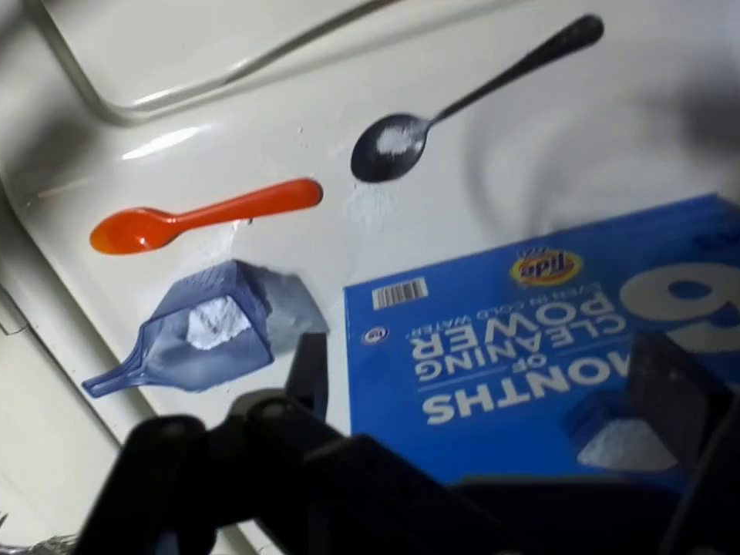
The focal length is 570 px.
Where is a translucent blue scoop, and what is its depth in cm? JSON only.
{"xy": [202, 345], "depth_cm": 38.4}
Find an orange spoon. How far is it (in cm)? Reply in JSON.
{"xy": [136, 230], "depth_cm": 39.8}
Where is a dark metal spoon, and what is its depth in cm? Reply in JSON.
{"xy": [387, 153], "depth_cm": 38.8}
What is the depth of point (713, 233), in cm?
37.4
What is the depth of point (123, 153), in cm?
38.0
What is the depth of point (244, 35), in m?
0.368
